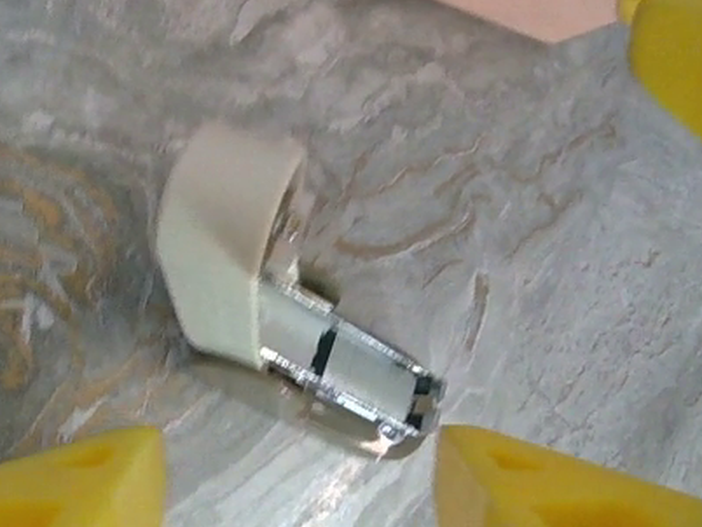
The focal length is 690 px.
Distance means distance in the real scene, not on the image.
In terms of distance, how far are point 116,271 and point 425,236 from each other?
0.090 meters

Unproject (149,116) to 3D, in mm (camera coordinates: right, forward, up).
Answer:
(-48, 158, 35)

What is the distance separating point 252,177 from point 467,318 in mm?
125

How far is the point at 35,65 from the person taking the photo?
5.68 inches

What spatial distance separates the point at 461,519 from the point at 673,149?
24.1 centimetres

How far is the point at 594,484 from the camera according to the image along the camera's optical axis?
7.6cm

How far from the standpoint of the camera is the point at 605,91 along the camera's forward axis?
0.264m

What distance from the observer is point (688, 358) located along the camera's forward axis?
0.259 meters

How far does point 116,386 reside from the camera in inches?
5.64

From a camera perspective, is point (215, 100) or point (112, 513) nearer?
point (112, 513)

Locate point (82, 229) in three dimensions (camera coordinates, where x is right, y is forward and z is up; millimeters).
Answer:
(-58, 145, 7)

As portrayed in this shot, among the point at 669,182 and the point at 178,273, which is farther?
the point at 669,182

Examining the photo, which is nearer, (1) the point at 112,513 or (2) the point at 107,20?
(1) the point at 112,513

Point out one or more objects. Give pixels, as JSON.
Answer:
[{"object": "stapler", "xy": [262, 295]}]

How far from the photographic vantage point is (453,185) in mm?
210

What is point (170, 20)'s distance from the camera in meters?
0.165

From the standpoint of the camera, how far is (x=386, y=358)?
6.42 inches

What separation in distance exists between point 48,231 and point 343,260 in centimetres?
7.5
